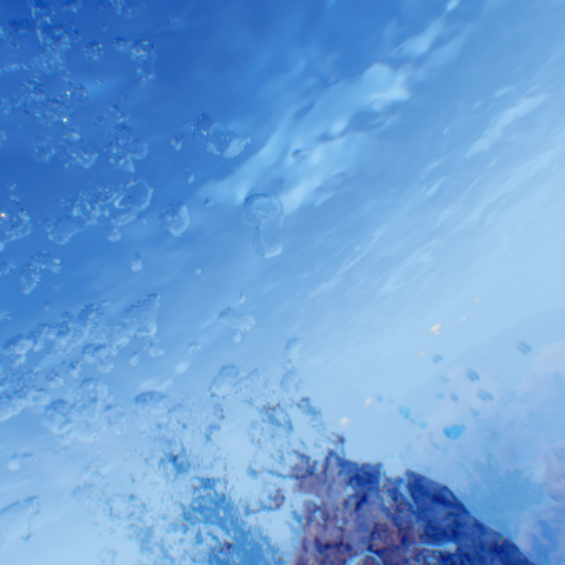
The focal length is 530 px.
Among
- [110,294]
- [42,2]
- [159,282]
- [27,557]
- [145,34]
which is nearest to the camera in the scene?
[42,2]

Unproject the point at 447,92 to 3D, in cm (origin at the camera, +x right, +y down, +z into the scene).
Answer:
(557, -658, 1964)

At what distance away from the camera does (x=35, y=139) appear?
33.1 ft

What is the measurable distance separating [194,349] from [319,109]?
44.7ft

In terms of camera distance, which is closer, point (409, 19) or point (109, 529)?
point (409, 19)

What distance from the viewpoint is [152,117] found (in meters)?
11.6

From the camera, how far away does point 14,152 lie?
10.0 m

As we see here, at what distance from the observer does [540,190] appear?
139ft

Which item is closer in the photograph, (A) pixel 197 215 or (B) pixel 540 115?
(A) pixel 197 215

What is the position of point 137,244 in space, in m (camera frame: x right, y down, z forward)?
(-4.30, -1.10, 15.16)

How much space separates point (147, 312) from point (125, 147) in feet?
27.7

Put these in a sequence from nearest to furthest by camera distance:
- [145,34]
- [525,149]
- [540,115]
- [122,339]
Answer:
1. [145,34]
2. [122,339]
3. [540,115]
4. [525,149]

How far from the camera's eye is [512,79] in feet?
72.7

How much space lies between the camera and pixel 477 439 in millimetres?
29437

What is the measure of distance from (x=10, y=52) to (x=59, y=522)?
3857 centimetres

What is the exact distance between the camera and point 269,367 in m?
37.1

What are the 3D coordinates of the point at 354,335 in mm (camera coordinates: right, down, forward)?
(5687, 4568, 45760)

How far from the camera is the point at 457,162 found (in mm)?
26154

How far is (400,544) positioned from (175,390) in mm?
25326

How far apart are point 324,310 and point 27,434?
18.6 m

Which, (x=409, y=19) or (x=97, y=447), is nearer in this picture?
(x=409, y=19)

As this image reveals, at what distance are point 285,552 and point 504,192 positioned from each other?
25.9 meters

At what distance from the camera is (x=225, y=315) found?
24.1 m
